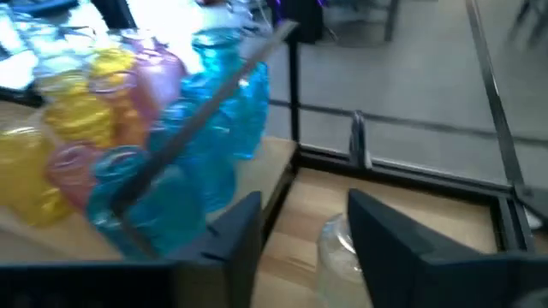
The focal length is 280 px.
Sideways bump of the yellow vase seen at column 35, row 200 with the gripper: leading edge is left or right, camera view?
=> left
When laying out callouts, which side of the pink vase seen at column 73, row 157, left or right, is farther from the gripper?
=> left
